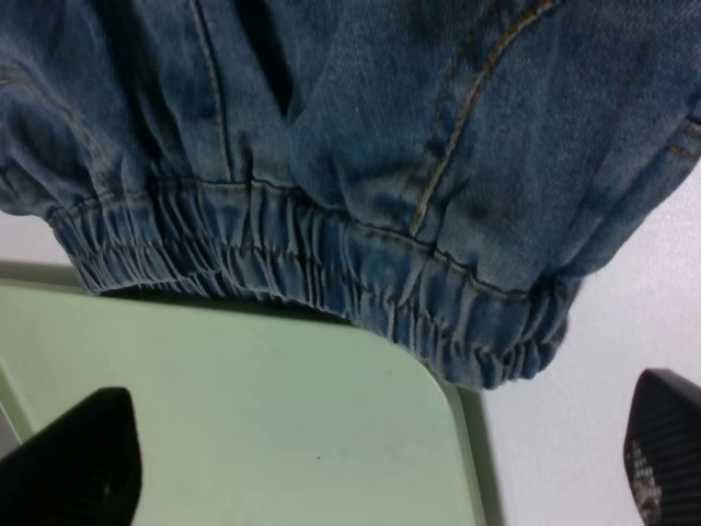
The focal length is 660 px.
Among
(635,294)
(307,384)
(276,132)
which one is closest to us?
(635,294)

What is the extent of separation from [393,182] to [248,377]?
156mm

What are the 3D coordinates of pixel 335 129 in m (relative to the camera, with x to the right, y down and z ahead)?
(-0.005, -0.044, 0.223)

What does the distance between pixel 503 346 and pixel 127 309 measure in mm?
229

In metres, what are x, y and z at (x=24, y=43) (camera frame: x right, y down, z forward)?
(-0.127, -0.085, 0.262)

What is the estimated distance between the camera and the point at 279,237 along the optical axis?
25.8 cm

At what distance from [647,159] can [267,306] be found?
175 mm

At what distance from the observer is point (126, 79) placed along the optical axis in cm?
26.1

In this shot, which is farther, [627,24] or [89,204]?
[89,204]

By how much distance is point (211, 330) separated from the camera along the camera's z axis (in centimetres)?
33.3

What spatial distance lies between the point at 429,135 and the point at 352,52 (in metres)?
0.034

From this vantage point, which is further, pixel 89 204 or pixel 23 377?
pixel 23 377

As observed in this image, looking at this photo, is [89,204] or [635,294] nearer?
[635,294]

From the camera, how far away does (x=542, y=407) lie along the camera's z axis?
240 millimetres

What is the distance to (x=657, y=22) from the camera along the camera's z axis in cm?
16.0

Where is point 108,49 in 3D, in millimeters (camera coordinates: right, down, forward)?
(-92, -81, 256)

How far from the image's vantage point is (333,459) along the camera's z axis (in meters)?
0.324

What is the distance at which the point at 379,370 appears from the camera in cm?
27.7

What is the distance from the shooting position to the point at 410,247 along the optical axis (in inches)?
8.76

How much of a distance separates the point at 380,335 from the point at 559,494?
0.091 m

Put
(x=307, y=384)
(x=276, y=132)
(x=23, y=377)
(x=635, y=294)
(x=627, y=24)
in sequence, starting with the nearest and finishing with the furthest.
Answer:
(x=627, y=24), (x=635, y=294), (x=276, y=132), (x=307, y=384), (x=23, y=377)

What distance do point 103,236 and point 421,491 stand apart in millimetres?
193

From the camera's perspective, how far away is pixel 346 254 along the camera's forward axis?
0.799 feet
